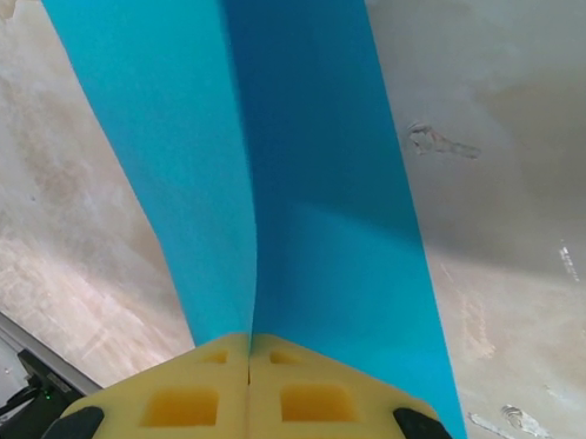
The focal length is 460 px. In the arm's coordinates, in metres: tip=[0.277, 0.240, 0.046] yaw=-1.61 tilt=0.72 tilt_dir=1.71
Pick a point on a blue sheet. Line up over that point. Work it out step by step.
Blue sheet: pixel (207, 12)
Where the gripper would land: (339, 268)
Gap right in the image ≈ -0.041 m
Gap up in the image ≈ 0.055 m
Image right, in the arm's axes = (cos(yaw), sin(yaw)) = (cos(-1.61), sin(-1.61)) = (-0.039, -0.999)
Image up, in the arm's axes = (-sin(yaw), cos(yaw)) = (0.999, -0.039)
Move = gap right × image right + gap up × image up = -0.041 × (-0.039, -0.999) + 0.055 × (0.999, -0.039) = (0.057, 0.039) m
New position = tip + move = (0.277, 0.240) + (0.057, 0.039) = (0.334, 0.279) m
Length of the move = √(0.057² + 0.039²) = 0.069 m
Lined up before moving (within 0.02 m)? 0.069 ≥ 0.02, so no
